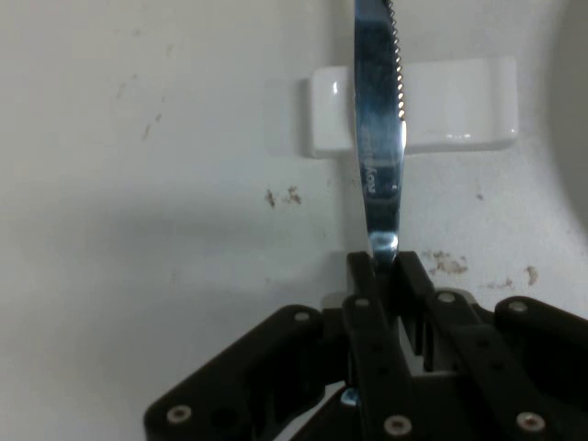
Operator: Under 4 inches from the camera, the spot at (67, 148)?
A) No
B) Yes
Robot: A)
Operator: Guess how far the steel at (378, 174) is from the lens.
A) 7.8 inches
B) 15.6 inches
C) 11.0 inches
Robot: A)
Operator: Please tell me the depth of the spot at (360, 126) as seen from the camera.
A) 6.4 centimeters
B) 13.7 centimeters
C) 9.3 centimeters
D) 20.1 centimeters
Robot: D)
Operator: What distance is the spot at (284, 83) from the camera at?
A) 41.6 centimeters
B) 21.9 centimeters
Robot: B)
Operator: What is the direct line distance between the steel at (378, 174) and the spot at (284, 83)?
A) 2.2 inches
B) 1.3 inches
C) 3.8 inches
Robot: A)
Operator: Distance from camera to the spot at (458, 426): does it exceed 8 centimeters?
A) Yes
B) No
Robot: A)
